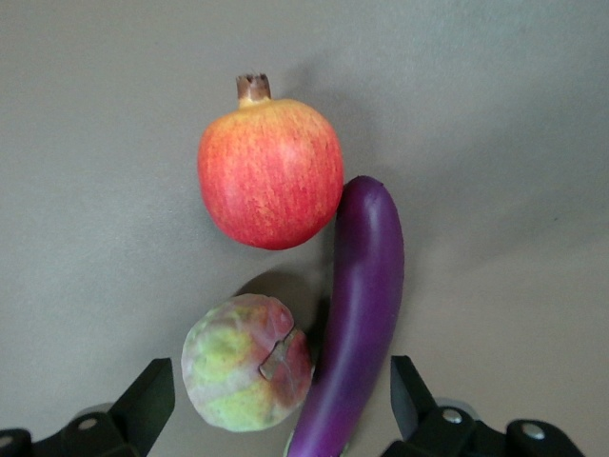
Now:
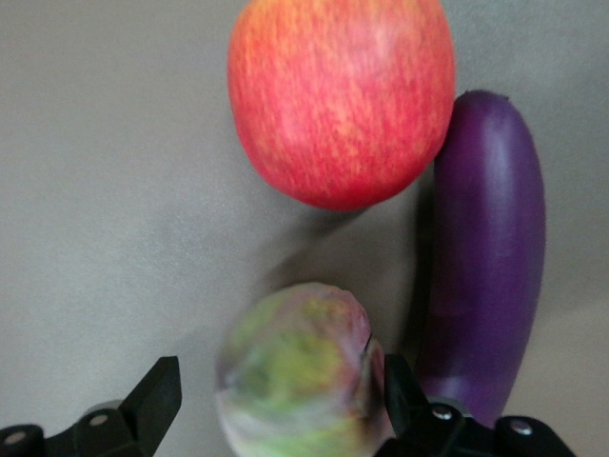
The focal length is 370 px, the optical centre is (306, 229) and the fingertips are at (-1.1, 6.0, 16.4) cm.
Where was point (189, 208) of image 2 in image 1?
[165, 230]
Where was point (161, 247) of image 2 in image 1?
[142, 255]
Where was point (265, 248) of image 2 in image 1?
[219, 263]
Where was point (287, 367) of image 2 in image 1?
[218, 352]
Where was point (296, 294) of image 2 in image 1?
[232, 302]
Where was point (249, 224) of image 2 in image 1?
[209, 245]
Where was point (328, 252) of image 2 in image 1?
[267, 267]
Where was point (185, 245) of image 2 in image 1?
[160, 254]
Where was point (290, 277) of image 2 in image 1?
[240, 282]
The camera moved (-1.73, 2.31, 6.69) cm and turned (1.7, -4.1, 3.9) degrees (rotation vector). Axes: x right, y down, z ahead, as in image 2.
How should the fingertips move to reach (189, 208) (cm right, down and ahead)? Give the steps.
In image 1: (165, 230)
Lens distortion: small
With the camera's turn undone = (165, 230) rotated by (-1.7, 4.1, -3.9) degrees = (195, 249)
Parallax in y = 249 - 208 = 41 px
Pixels from centre = 249 - 229 = 20 px
Depth = (focal length * move down - pixels from centre * move ahead) / parallax = (370 * 2.31 - 20 * 6.69) / 41 = (854.7 - 133.8) / 41 = 720.9 / 41 = 17.6 cm
Right of the camera = (x - centre x) * depth / focal length = (189 - 306) * 17.6 / 370 = -5.6 cm
Down from the camera = (y - centre y) * depth / focal length = (208 - 229) * 17.6 / 370 = -1.0 cm
From the fingertips = (right, down, depth) - fingertips = (-5.6, -1.0, 17.6) - (-1.1, 6.0, 16.4) = (-4.5, -7.0, 1.2) cm
Is that point where the fingertips would close? no
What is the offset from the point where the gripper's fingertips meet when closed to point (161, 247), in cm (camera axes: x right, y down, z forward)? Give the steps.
In image 1: (142, 255)
Lens distortion: small
With the camera's turn undone = (142, 255) rotated by (-1.7, 4.1, -3.9) degrees = (175, 275)
Parallax in y = 275 - 247 = 28 px
Pixels from centre = 275 - 229 = 46 px
Depth = (focal length * move down - pixels from centre * move ahead) / parallax = (370 * 2.31 - 46 * 6.69) / 28 = (854.7 - 307.74) / 28 = 546.96 / 28 = 19.5 cm
Right of the camera = (x - centre x) * depth / focal length = (161 - 306) * 19.5 / 370 = -7.6 cm
Down from the camera = (y - centre y) * depth / focal length = (247 - 229) * 19.5 / 370 = 0.9 cm
From the fingertips = (right, down, depth) - fingertips = (-7.6, 0.9, 19.5) - (-1.1, 6.0, 16.4) = (-6.5, -5.1, 3.1) cm
Is that point where the fingertips would close? no
